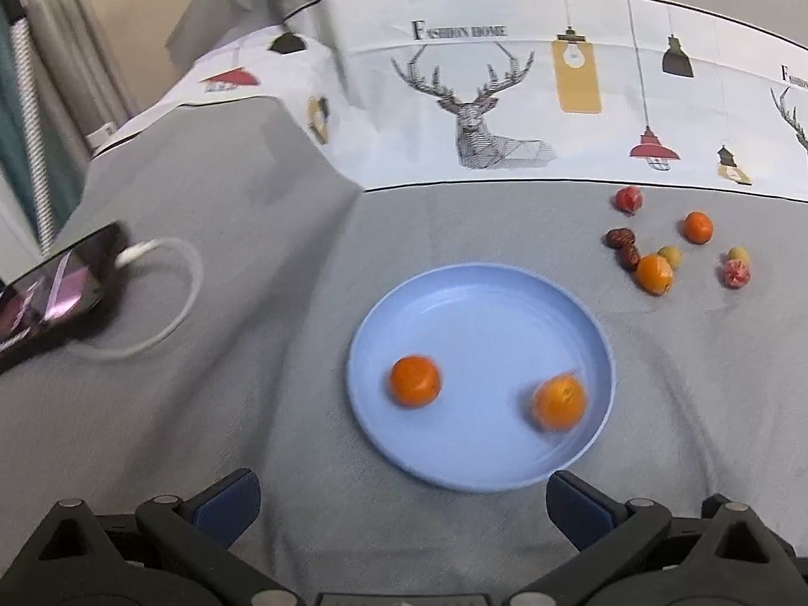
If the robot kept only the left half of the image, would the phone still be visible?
yes

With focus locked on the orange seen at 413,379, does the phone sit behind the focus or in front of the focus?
in front of the focus

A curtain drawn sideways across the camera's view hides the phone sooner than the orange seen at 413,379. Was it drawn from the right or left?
left

